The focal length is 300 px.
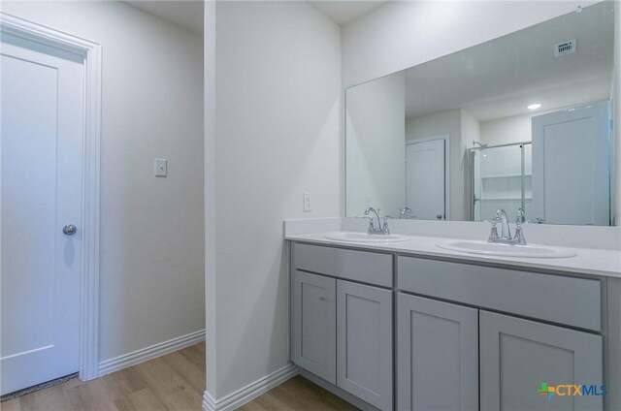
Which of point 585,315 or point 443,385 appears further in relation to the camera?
point 443,385

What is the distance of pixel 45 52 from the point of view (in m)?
1.73

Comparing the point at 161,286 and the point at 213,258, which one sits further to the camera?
the point at 161,286

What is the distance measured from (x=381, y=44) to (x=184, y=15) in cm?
139

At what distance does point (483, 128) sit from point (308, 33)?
4.16 feet

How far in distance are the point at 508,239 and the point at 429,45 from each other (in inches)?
48.0

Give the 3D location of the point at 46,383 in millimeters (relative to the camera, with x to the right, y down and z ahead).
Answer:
(-1533, 1033, 1738)

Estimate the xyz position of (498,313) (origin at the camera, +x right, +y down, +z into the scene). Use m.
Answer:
(0.67, 0.39, 1.07)

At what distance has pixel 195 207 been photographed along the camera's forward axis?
232cm

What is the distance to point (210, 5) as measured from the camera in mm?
1548

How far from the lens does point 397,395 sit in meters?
1.34

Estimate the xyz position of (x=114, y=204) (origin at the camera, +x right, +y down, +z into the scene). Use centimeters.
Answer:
(-126, -1, 192)

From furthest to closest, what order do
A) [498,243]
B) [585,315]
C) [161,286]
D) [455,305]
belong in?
[161,286] → [498,243] → [455,305] → [585,315]

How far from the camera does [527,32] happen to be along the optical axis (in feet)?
4.87

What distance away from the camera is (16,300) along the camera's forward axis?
5.40 ft

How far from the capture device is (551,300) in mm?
967

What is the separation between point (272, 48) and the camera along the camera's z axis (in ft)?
5.87

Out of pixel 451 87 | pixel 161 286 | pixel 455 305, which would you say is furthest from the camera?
pixel 161 286

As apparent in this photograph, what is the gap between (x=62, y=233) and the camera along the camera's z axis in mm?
1791

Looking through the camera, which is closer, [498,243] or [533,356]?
[533,356]

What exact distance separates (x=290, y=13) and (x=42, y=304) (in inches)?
90.5

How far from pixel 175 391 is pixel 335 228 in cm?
139

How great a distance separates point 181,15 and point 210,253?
172cm
